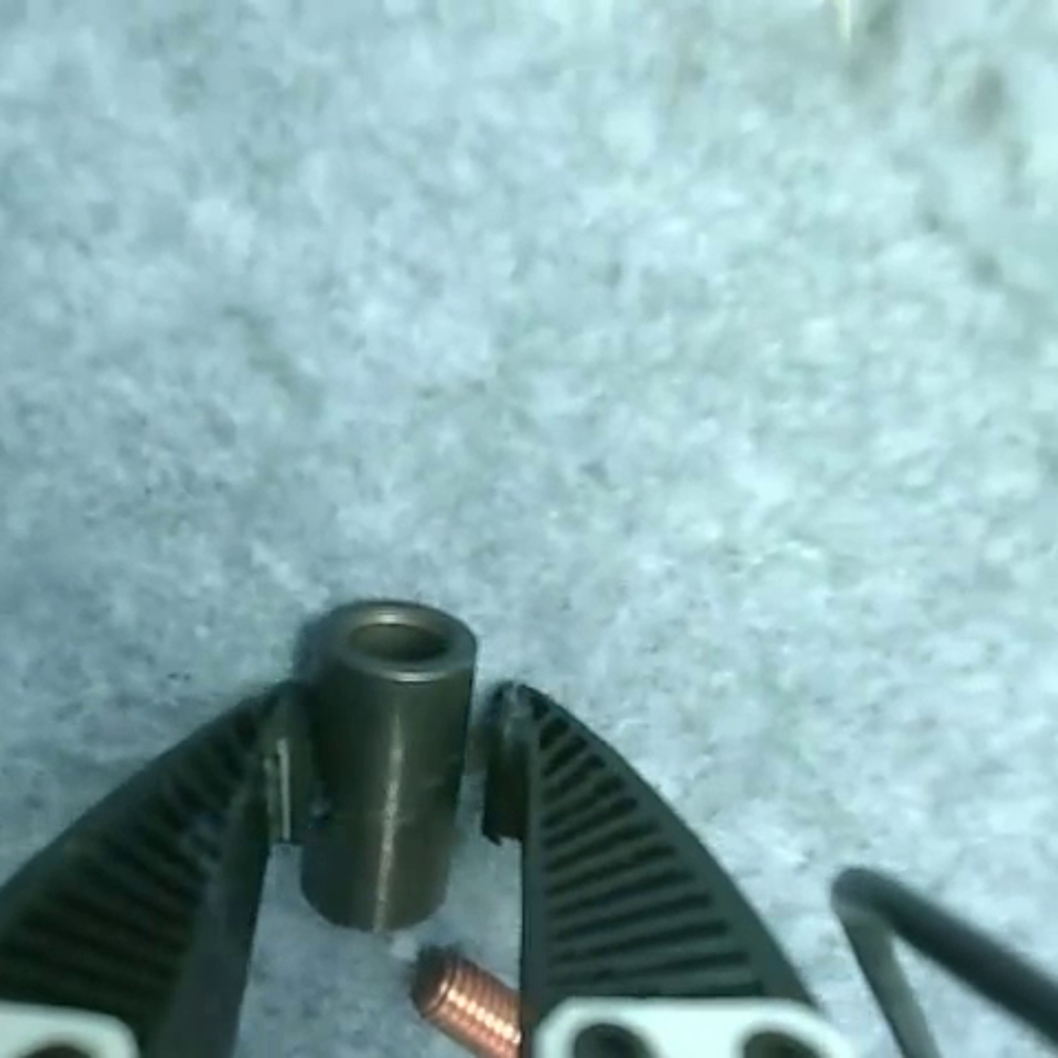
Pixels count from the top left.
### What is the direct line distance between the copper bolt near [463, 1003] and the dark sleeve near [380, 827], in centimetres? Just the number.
3.6

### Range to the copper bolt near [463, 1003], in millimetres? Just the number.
129

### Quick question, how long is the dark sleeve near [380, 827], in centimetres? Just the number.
3.9

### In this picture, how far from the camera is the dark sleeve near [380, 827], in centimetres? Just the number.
10.9

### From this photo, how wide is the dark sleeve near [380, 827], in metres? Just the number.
0.017

